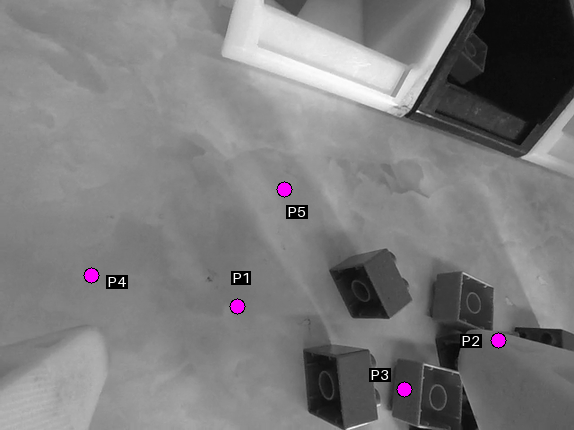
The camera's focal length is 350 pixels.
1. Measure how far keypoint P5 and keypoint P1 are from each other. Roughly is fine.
7 centimetres
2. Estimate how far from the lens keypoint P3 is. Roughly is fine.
19 centimetres
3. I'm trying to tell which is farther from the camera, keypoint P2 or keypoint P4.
keypoint P4
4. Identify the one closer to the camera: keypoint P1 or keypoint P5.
keypoint P1
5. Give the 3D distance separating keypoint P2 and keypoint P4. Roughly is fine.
15 centimetres
